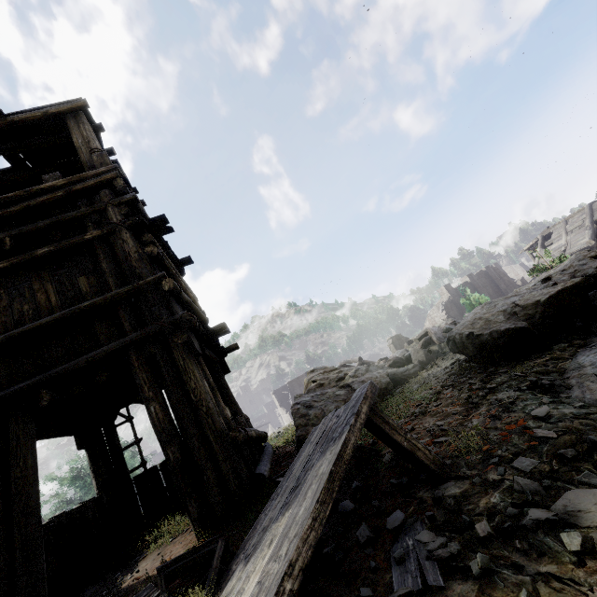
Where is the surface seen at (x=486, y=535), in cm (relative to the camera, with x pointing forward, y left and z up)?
(156, -98, -124)

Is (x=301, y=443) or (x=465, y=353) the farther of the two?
(x=301, y=443)

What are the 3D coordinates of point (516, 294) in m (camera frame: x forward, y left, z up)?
(5.28, -3.85, 0.07)

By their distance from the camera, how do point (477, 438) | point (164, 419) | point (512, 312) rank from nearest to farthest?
point (477, 438) → point (164, 419) → point (512, 312)

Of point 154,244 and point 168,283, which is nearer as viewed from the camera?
point 168,283

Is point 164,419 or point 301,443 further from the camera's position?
point 301,443

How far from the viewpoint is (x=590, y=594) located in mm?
1208

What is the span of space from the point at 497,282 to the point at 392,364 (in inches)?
1728

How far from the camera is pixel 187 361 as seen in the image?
15.4ft

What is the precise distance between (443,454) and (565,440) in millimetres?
899

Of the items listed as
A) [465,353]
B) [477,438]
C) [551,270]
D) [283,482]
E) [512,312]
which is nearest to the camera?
[477,438]

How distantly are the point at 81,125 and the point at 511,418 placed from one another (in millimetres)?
9300

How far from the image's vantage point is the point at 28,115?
6.48m

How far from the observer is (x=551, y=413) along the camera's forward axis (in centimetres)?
256

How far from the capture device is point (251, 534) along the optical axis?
2648 millimetres

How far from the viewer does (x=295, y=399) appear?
21.9 feet

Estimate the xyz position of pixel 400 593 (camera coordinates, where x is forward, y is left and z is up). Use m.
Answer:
(1.48, -0.51, -1.46)

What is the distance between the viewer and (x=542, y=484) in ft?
6.06

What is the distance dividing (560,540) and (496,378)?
277 cm

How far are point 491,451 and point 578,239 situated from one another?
113 ft

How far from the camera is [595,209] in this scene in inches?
1066

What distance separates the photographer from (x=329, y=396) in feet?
21.4

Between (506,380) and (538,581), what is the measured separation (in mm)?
2822
